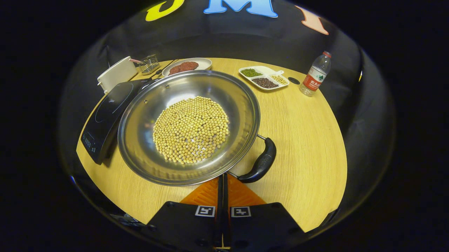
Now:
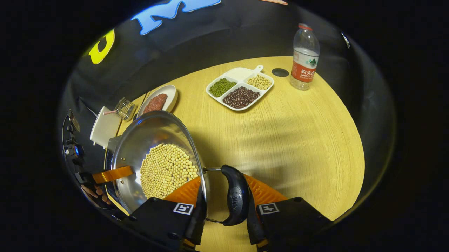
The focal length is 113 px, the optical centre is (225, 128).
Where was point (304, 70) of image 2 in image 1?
[313, 81]
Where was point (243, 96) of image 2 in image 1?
[267, 83]
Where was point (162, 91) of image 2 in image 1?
[195, 61]
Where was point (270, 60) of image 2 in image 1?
[288, 71]
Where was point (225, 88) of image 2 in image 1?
[253, 75]
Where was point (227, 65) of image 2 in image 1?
[255, 62]
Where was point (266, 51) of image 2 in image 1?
[288, 64]
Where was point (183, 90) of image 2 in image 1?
[215, 66]
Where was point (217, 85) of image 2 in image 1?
[247, 71]
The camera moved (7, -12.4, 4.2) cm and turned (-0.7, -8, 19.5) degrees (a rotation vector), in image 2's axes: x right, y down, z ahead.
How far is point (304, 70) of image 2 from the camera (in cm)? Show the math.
Same point in image 1: (313, 81)
Lens distortion: too large to triangulate
Estimated depth ≈ 17.1 cm
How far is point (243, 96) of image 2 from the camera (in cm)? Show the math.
Same point in image 1: (267, 83)
Lens distortion: too large to triangulate
Estimated depth ≈ 25.7 cm
